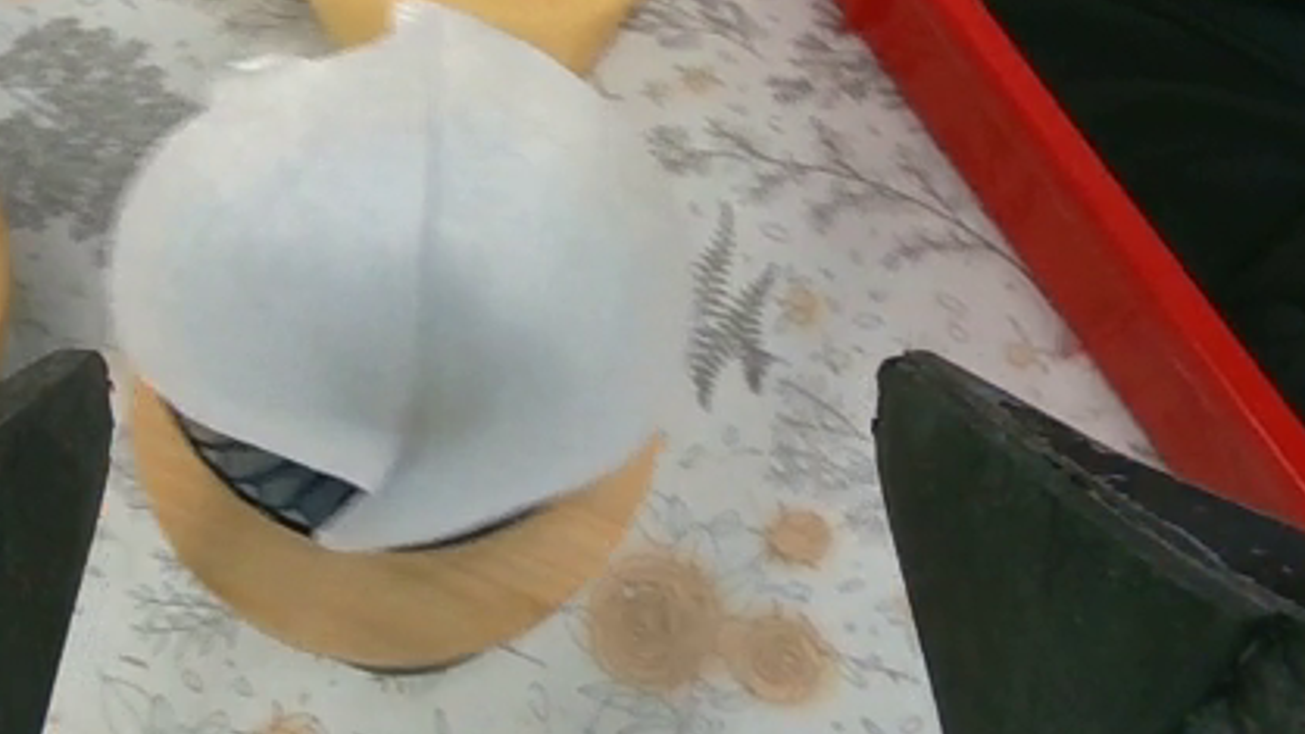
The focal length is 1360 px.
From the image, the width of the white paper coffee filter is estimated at 9.8 centimetres.
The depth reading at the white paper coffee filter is 23.8 centimetres.
